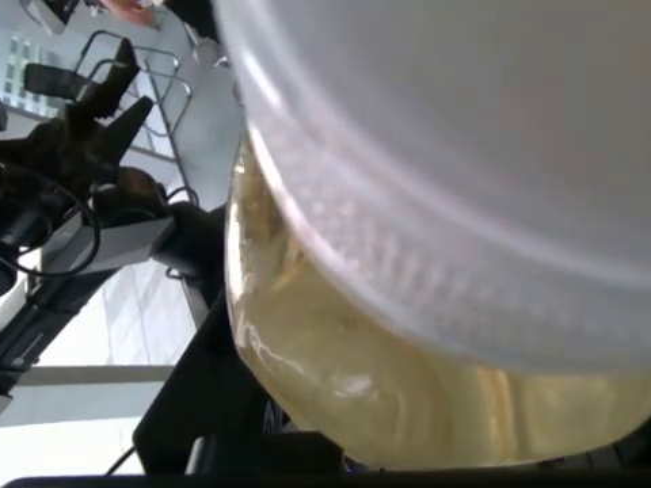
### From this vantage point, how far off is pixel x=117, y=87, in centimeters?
54.0

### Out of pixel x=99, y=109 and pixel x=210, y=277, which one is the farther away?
pixel x=210, y=277

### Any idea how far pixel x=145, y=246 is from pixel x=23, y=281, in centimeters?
13.9

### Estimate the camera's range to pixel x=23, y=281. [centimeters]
54.2

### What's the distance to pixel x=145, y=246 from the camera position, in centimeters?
55.4

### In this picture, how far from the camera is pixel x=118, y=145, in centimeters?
49.8

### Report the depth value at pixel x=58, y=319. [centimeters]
56.5

